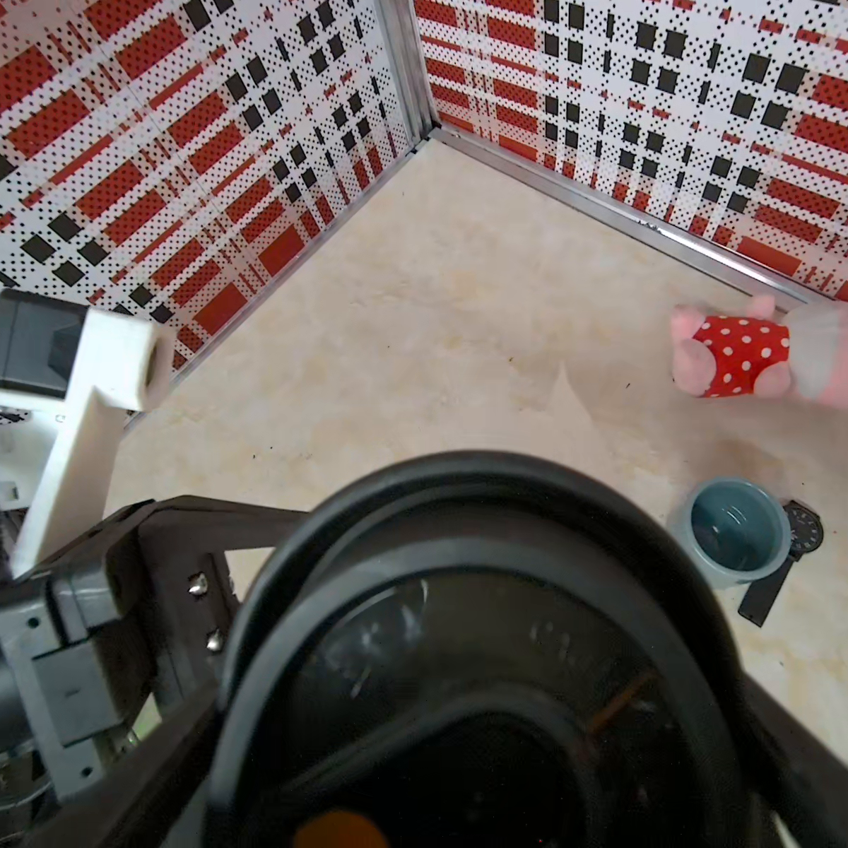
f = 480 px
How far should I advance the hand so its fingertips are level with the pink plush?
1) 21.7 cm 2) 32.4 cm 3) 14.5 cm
2
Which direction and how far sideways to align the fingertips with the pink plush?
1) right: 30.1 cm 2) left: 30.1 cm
1
